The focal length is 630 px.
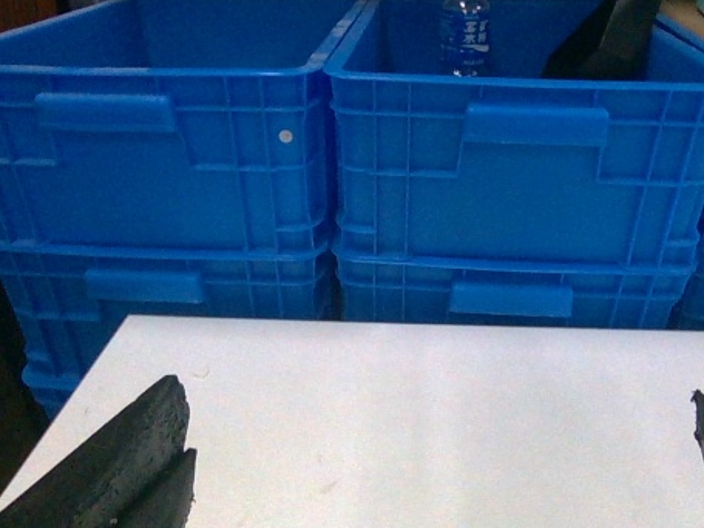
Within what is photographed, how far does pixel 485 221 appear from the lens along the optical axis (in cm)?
50.6

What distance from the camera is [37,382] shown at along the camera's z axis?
25.62 inches

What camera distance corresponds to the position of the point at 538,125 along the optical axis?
1.447ft

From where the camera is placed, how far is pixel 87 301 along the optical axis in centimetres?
58.3

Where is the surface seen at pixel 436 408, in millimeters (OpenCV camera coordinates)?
(62, 105, 453)

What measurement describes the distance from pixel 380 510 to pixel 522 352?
0.617 feet

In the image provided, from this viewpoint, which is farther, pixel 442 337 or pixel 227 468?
pixel 442 337

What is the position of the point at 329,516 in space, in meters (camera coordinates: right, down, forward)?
(-0.013, 0.152, 0.377)

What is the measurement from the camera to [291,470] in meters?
0.409

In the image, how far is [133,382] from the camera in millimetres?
489

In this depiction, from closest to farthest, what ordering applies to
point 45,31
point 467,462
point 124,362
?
point 467,462 → point 124,362 → point 45,31

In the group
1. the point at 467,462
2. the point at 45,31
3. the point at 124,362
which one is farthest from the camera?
the point at 45,31

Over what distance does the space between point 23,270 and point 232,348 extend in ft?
0.684

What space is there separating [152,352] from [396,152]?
0.832ft

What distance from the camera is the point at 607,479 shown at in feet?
1.280

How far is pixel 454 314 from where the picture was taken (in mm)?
559

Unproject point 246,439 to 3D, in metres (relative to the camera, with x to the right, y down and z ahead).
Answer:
(-0.072, 0.120, 0.434)

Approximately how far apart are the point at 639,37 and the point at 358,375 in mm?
439

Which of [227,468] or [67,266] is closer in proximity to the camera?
[227,468]

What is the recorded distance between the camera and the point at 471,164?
0.479 m

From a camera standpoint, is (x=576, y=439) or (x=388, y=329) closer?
(x=576, y=439)

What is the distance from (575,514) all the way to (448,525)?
0.077 m

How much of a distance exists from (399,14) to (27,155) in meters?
0.492
